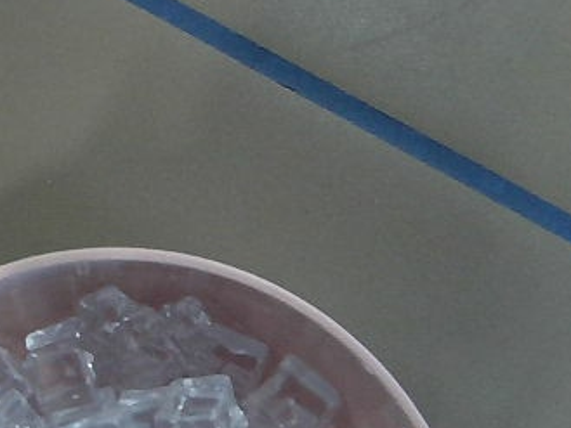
Seen from the camera, of the point at (570,271) and the point at (99,316) the further one is the point at (570,271).
Along the camera's viewing axis, the point at (262,385) is 273 mm out.
The distance separating the point at (23,288) and the point at (455,224) is roughly 180 mm.
Checking the point at (23,288) against the point at (313,375), the farther from the camera turns out to be the point at (313,375).
Along the camera's viewing axis, the point at (455,224) is 337 mm out.
The camera is separated from the point at (424,58) by 339 mm.
The distance separating the point at (262,385) and the point at (313,375) is roughly 17 mm.
